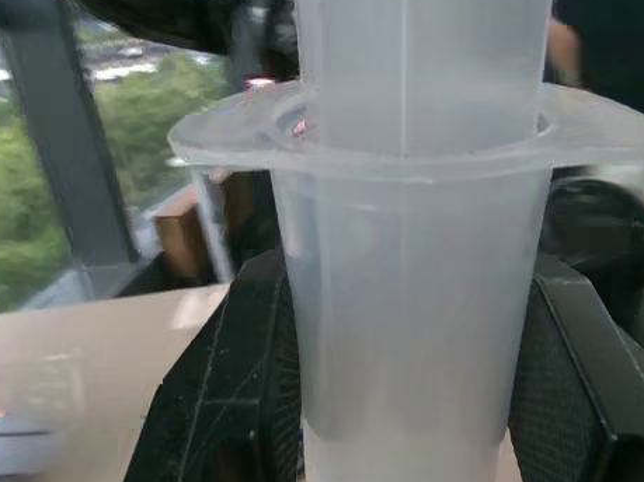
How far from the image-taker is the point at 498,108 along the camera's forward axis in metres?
0.063

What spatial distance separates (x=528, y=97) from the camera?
0.064m

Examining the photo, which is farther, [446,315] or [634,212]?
[634,212]

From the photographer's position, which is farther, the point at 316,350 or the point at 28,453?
the point at 28,453

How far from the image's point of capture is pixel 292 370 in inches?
2.99

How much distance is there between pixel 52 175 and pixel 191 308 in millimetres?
593

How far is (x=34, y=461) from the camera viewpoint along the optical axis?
38.5 centimetres

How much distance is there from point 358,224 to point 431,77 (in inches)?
0.74

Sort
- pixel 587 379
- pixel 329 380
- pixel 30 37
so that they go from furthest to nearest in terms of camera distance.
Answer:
1. pixel 30 37
2. pixel 329 380
3. pixel 587 379

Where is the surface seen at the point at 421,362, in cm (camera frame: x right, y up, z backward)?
(1.3, -1.6, -7.3)

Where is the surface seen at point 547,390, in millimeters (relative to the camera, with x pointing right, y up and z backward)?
(28, -19, -68)

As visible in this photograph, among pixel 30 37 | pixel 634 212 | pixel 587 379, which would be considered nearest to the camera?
pixel 587 379

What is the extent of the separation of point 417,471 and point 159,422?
0.041 m

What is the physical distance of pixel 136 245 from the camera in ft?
3.779

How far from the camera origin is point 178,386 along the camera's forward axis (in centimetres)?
6.4

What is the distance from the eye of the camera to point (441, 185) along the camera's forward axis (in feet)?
0.200

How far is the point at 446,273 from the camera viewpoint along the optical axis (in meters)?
0.066

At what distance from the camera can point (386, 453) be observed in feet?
0.270

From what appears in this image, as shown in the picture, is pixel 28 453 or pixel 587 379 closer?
pixel 587 379

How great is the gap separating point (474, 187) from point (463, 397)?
32mm

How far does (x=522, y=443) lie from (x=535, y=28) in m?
0.056

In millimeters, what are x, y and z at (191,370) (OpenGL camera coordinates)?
(-15, -15, -65)
